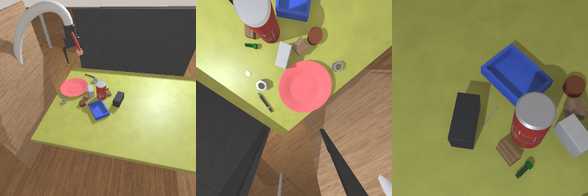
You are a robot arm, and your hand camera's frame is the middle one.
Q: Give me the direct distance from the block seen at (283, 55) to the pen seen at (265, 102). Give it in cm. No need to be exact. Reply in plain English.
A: The block seen at (283, 55) and the pen seen at (265, 102) sit about 20cm from each other.
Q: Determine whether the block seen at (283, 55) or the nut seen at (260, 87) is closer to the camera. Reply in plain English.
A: Of the block seen at (283, 55) and the nut seen at (260, 87), the one in front from the camera's view is the block.
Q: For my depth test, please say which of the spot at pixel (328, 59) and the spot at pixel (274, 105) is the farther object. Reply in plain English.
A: Comparing the spot at pixel (274, 105) and the spot at pixel (328, 59), the more distant object is the spot at pixel (274, 105).
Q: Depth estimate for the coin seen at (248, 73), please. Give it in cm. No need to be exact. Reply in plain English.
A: The photo places the coin seen at (248, 73) at a depth of 29cm.
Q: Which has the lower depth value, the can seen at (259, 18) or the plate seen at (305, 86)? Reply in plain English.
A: The can seen at (259, 18) and the plate seen at (305, 86) differ in depth, and the closer of them is the can.
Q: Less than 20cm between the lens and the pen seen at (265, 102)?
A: no
